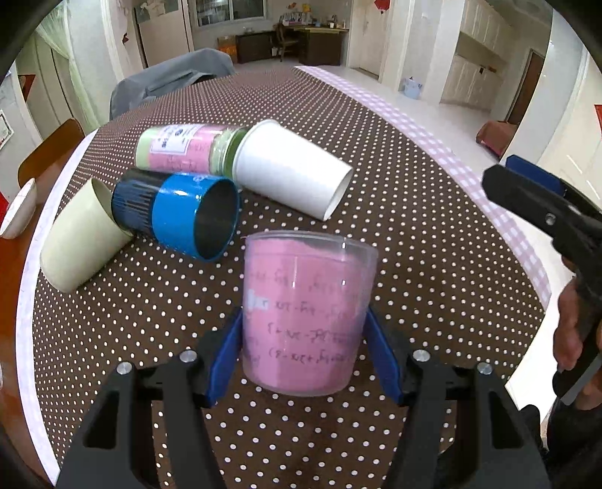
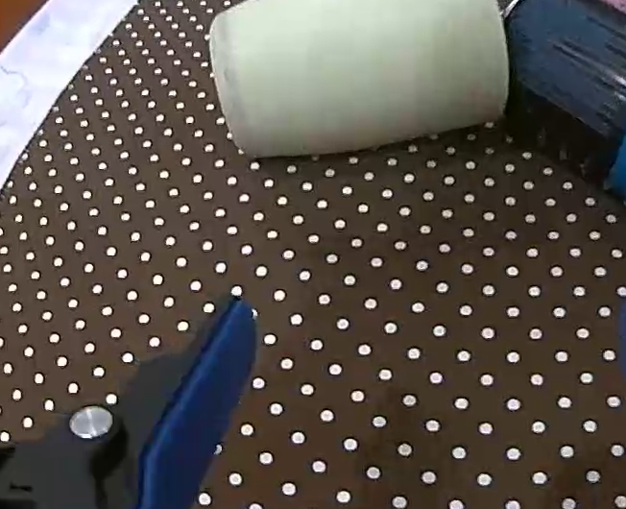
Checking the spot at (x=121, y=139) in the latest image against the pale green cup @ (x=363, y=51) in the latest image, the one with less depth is the pale green cup @ (x=363, y=51) in the latest image.
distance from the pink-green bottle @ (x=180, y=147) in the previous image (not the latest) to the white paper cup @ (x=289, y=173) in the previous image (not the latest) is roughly 110 mm
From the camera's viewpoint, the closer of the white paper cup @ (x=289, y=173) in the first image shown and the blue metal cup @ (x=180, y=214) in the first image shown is the blue metal cup.
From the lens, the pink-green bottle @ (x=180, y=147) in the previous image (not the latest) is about 178 mm away.
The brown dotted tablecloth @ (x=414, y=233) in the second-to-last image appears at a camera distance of 202 mm.
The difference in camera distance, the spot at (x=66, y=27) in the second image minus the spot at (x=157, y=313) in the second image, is 122 mm.
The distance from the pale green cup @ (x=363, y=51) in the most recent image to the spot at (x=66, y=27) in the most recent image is 234 mm.
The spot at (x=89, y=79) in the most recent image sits 299 mm from the camera.
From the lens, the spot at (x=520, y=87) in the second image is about 205 mm away.
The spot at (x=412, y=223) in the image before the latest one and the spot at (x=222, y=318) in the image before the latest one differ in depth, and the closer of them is the spot at (x=222, y=318) in the image before the latest one.
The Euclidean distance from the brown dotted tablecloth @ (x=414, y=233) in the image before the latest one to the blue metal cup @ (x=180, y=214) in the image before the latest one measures 198 mm.
